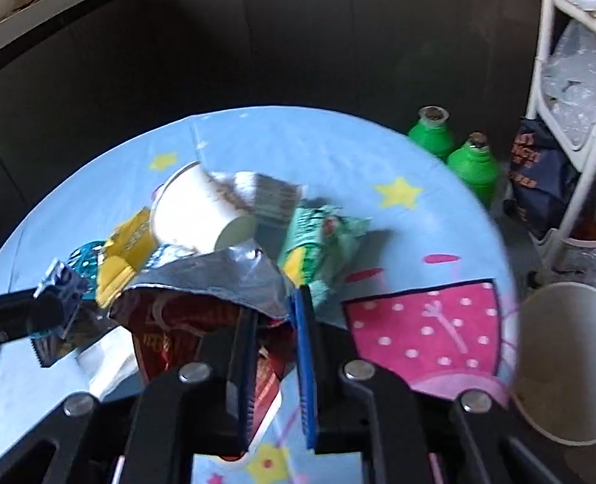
**Which is nearest the camera out of the surface at (214, 235) and the surface at (50, 457)?**
The surface at (50, 457)

**Which is the closer of the two, the surface at (584, 44) or the surface at (279, 127)?**
The surface at (279, 127)

**nearer the camera? the surface at (395, 412) or the surface at (477, 296)**
The surface at (395, 412)

**How distant is the surface at (58, 62) from the surface at (279, 127)?**
606 millimeters

**What distance is the surface at (58, 62) from the camera at?**
662 millimeters

**Distance from the surface at (395, 412) to the surface at (477, 296)?**
242 millimeters

